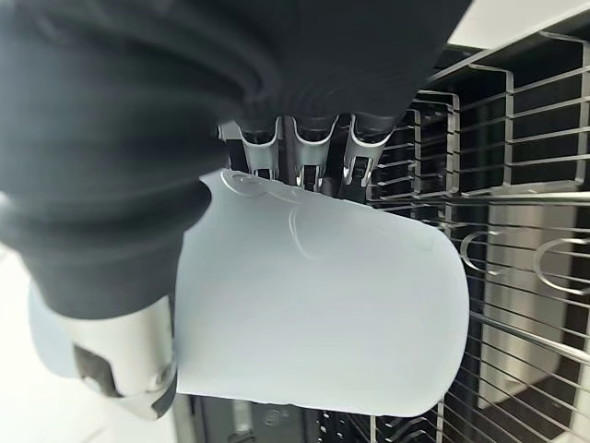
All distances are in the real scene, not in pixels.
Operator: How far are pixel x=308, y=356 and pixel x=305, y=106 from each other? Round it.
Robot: 3 in
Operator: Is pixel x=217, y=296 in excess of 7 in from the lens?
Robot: nope
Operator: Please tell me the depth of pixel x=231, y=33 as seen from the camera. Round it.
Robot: 2 in
